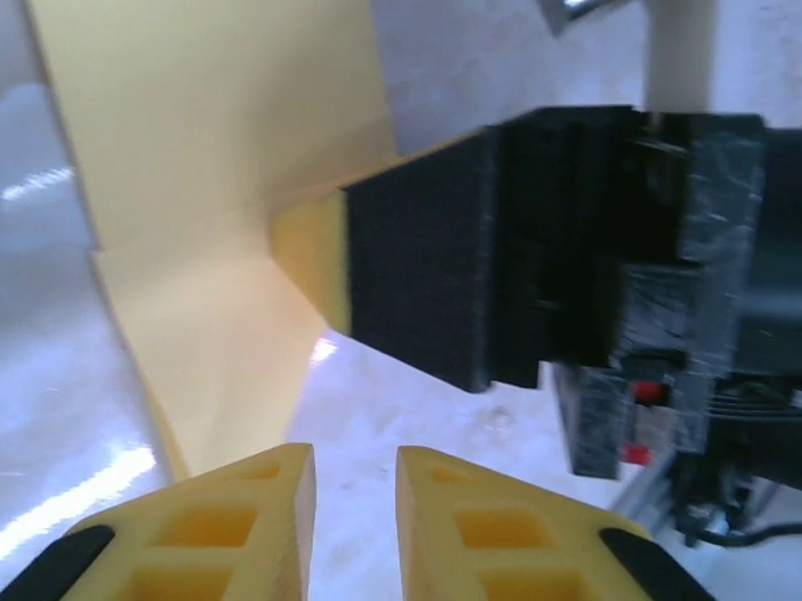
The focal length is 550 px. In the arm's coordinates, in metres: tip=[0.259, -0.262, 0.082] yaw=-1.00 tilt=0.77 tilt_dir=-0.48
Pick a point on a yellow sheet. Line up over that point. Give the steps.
Yellow sheet: pixel (211, 53)
Where the gripper would land: (190, 377)
Gap right in the image ≈ 0.006 m
Gap up in the image ≈ 0.084 m
Image right, in the arm's axes = (cos(yaw), sin(yaw)) = (cos(-1.00), sin(-1.00)) = (0.540, -0.841)
Image up, in the arm's axes = (-sin(yaw), cos(yaw)) = (0.841, 0.540)
Move = gap right × image right + gap up × image up = 0.006 × (0.540, -0.841) + 0.084 × (0.841, 0.540) = (0.074, 0.040) m
New position = tip + move = (0.259, -0.262) + (0.074, 0.040) = (0.333, -0.222) m
Length of the move = √(0.074² + 0.040²) = 0.084 m
Lined up before the move (within 0.02 m)? 0.084 ≥ 0.02, so no
